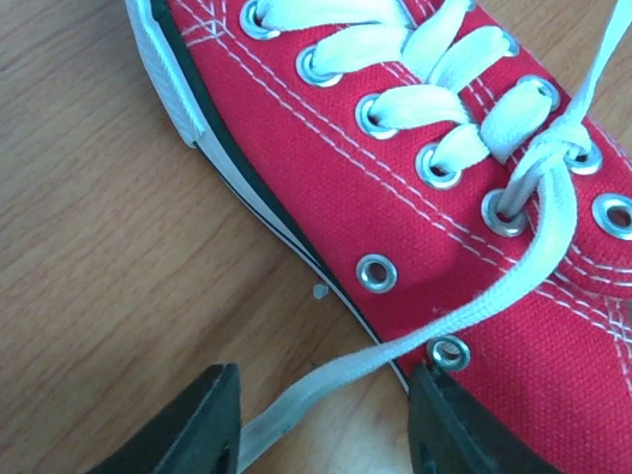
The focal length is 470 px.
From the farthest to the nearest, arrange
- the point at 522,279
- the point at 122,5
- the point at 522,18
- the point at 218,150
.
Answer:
the point at 522,18 → the point at 122,5 → the point at 218,150 → the point at 522,279

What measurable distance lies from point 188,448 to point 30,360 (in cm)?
6.5

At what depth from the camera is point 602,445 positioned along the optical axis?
0.08 metres

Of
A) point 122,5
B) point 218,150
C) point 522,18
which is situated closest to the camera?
point 218,150

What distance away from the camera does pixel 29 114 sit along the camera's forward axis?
4.97 inches

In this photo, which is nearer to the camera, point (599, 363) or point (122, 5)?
point (599, 363)

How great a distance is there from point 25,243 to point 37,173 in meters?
0.02

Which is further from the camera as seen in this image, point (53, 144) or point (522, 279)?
point (53, 144)

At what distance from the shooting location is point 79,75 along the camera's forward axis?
13.2cm

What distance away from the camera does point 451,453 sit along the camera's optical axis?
7.3 centimetres

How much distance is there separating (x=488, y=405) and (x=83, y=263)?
3.95 inches

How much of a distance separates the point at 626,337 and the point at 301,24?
8.8 cm

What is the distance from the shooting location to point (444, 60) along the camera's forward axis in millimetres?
99

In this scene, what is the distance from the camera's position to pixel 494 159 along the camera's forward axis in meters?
0.09

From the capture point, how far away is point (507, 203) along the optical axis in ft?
0.29

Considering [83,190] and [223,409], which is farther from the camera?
[83,190]

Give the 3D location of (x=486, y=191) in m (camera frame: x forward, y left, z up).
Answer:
(0.091, -0.033, 0.009)

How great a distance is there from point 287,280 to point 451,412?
6.5 centimetres

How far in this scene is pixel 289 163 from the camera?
96mm

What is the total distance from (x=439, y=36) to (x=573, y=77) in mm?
104

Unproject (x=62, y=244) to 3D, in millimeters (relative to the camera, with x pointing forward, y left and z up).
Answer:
(120, 65, -2)

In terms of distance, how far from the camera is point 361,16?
10.0 centimetres

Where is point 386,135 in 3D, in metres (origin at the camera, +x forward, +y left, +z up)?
(0.093, -0.014, 0.020)
